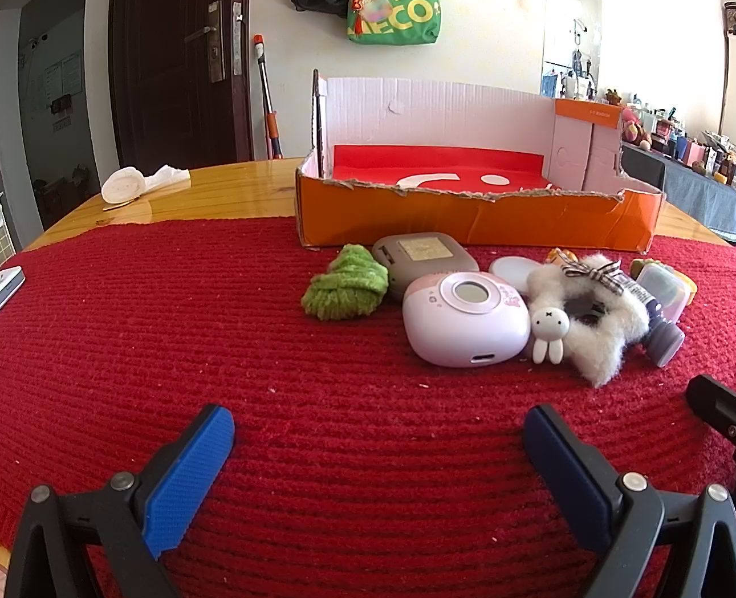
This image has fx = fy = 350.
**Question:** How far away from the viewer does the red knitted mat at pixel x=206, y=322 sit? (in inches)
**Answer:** 6.2 inches

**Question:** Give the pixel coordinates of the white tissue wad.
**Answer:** x=140, y=182

